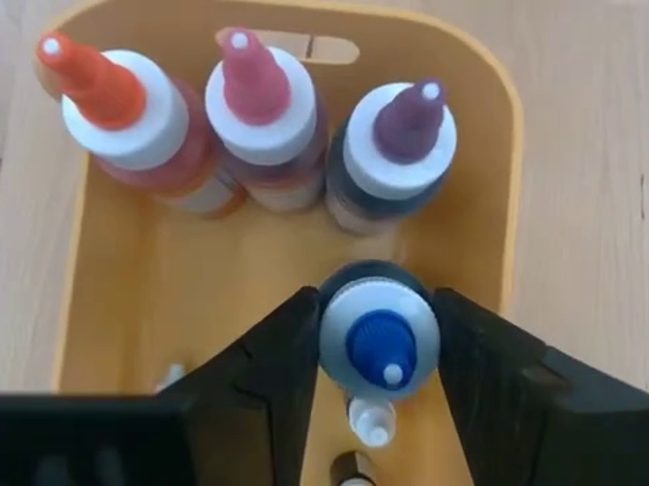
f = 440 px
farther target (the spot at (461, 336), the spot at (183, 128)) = The spot at (183, 128).
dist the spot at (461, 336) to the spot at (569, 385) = 2.5 cm.
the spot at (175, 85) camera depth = 11.5 cm.
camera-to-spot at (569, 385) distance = 6.1 cm.
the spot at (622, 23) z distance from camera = 21.5 cm.
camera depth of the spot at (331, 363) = 9.8 cm.
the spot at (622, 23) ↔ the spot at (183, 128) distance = 22.6 cm.
